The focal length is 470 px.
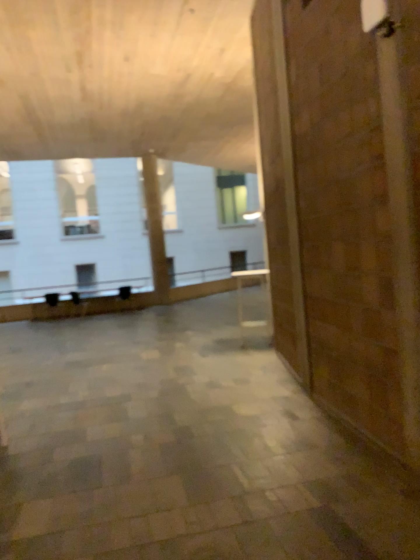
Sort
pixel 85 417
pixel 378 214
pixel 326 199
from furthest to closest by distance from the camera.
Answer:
pixel 85 417 > pixel 326 199 > pixel 378 214

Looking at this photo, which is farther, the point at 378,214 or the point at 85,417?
the point at 85,417

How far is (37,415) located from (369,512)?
337 centimetres

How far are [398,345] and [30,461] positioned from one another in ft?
9.54

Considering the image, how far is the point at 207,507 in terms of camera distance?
2889mm

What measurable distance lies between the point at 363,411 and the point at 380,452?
0.33 m

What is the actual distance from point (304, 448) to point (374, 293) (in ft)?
4.26

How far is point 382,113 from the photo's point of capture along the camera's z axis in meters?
2.94

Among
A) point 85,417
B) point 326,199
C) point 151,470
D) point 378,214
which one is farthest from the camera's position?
point 85,417

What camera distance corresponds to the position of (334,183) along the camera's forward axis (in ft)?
12.4

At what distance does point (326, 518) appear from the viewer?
2.68 m

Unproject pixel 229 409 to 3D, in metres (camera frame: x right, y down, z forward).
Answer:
(0.18, 1.27, 4.57)

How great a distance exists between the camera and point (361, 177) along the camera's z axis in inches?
131

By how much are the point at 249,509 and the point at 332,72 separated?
10.3 ft

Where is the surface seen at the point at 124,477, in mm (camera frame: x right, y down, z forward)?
(-613, 1413, 3357)

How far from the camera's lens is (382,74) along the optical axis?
290 centimetres

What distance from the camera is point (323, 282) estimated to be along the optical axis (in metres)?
4.21

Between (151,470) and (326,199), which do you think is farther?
(326,199)

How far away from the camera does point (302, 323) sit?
487 centimetres

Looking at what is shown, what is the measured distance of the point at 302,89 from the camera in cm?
428

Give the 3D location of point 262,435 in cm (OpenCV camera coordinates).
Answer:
(43, 130, 389)

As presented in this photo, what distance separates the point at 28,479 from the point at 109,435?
0.83m

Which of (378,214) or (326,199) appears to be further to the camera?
(326,199)
